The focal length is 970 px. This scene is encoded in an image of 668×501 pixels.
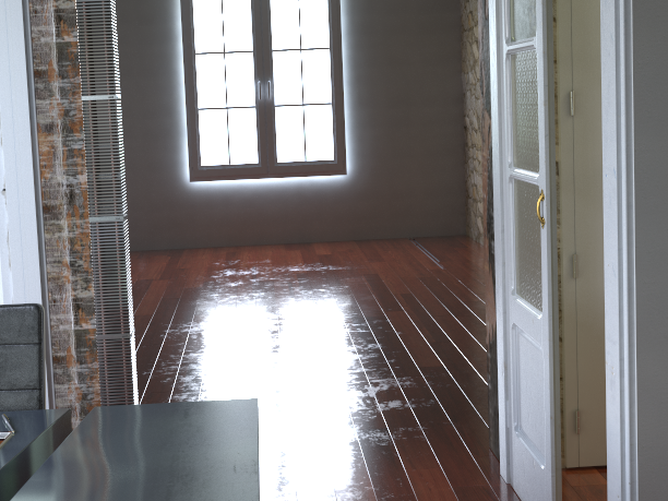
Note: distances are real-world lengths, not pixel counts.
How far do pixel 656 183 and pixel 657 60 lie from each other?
0.29 m

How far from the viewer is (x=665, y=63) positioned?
2.30 m

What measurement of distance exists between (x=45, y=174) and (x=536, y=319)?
1.68 meters

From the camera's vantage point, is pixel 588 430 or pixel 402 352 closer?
pixel 588 430

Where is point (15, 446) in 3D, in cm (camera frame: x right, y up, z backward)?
(-75, -46, -230)

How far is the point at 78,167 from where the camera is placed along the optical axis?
3.15m

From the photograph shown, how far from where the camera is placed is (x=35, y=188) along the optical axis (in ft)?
10.4

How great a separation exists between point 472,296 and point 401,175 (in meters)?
3.09

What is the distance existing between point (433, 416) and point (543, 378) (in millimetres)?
1327

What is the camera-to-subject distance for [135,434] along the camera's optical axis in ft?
7.73

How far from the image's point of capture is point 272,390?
194 inches

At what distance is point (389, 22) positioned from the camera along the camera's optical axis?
31.6ft

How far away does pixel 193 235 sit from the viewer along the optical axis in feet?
32.1

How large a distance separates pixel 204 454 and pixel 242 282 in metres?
5.67

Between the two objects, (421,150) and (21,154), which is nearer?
(21,154)

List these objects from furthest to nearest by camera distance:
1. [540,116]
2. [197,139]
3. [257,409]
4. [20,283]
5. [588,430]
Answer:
[197,139], [588,430], [20,283], [540,116], [257,409]

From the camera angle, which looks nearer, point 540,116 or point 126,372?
point 540,116

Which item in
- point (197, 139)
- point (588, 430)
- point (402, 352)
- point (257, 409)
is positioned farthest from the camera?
point (197, 139)

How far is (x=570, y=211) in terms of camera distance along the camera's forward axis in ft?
11.9

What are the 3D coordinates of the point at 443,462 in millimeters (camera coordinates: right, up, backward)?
(432, -834, -3909)

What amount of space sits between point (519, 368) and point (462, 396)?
1.27 metres

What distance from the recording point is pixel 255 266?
28.1 ft

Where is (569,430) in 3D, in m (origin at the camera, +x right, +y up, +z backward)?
(0.89, -0.68, -3.76)
